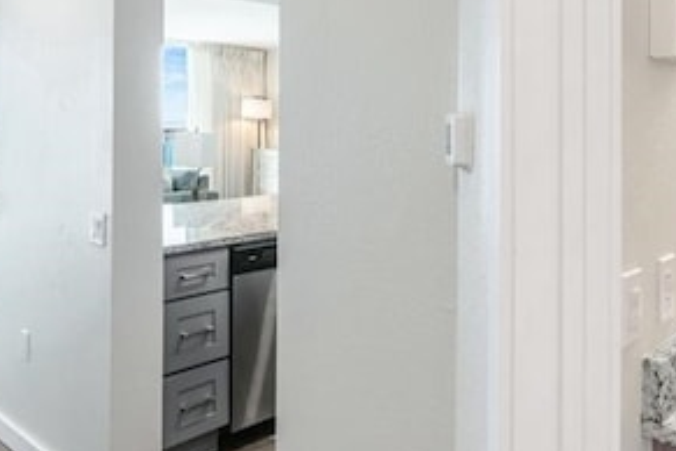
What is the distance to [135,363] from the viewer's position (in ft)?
8.01

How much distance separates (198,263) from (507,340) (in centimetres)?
225

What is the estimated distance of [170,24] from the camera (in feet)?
22.3

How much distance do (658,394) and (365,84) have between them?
2.66 ft

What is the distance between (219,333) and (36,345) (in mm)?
669

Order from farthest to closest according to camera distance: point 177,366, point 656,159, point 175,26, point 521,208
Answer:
point 175,26 → point 177,366 → point 656,159 → point 521,208

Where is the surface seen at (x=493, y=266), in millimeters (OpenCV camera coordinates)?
(161, 40, 700)

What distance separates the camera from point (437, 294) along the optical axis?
1.33m

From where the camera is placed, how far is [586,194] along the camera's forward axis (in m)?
0.71

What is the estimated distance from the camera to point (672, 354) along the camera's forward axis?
123 centimetres

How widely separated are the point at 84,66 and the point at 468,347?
2010 millimetres

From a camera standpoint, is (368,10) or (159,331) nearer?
(368,10)

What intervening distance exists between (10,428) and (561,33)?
299 cm

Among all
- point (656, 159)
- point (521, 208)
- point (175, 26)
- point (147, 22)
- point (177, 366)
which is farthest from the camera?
point (175, 26)

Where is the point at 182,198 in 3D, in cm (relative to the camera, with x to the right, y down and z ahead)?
(-151, -29, 708)

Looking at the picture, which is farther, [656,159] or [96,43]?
[96,43]

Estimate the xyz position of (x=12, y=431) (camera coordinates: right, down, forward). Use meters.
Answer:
(-1.28, 0.81, 3.03)

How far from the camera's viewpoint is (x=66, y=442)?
8.75 feet

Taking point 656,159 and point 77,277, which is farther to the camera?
point 77,277

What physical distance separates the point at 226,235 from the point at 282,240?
1354 mm

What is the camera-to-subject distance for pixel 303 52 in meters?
1.56

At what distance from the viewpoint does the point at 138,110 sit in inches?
91.9

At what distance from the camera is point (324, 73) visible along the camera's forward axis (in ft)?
4.99
